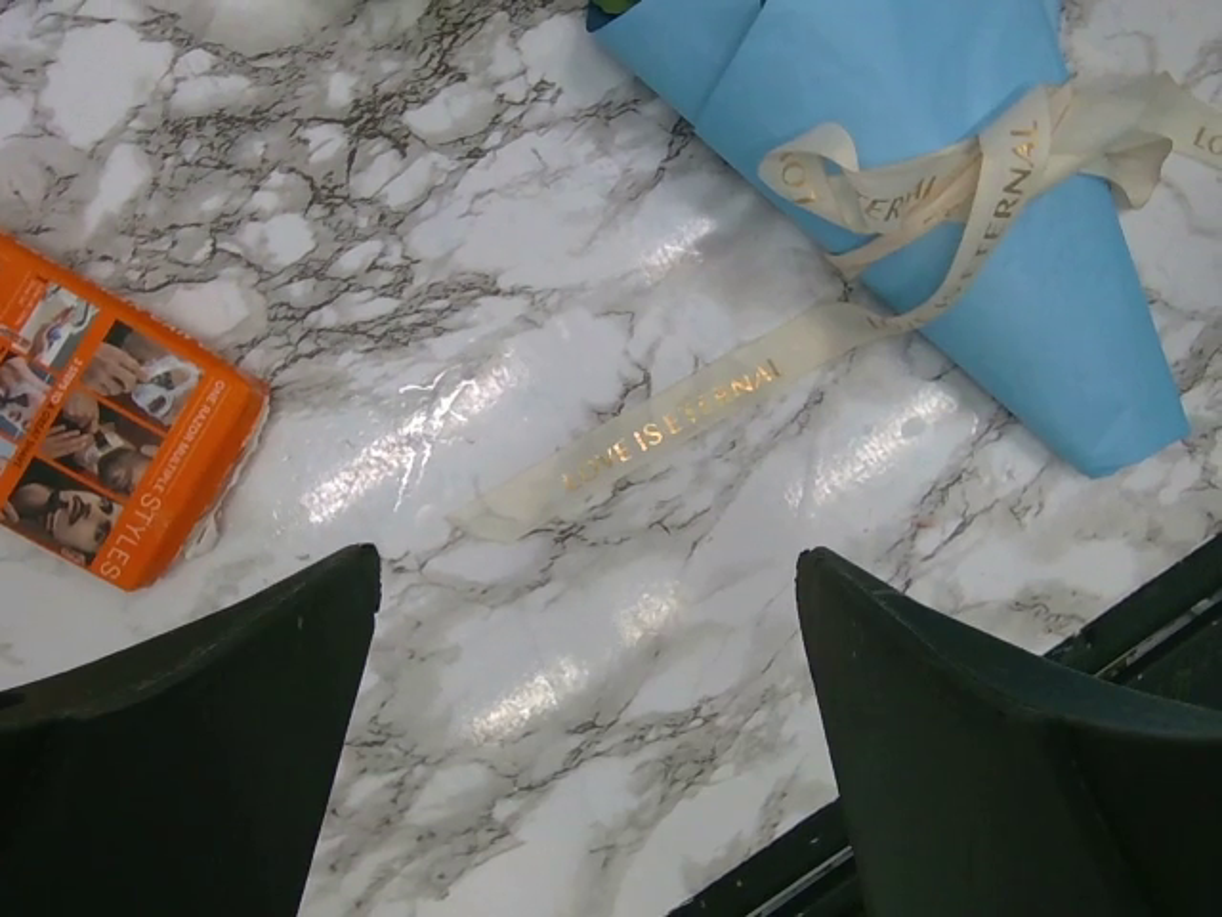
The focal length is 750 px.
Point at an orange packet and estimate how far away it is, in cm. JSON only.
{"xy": [128, 425], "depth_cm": 29.8}
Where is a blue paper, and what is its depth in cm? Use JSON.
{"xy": [1051, 329], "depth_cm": 31.2}
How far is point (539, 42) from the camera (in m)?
0.328
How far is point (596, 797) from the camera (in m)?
0.352
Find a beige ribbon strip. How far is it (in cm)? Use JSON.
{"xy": [1062, 132], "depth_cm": 28.2}
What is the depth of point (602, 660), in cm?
34.8
